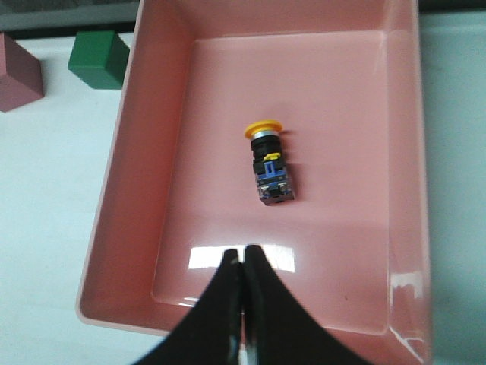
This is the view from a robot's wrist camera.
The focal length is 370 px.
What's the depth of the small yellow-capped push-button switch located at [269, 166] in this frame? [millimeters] about 317 millimeters
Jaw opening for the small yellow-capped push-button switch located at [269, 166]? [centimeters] about 2.8 centimeters
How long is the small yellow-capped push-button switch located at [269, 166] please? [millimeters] about 74 millimeters
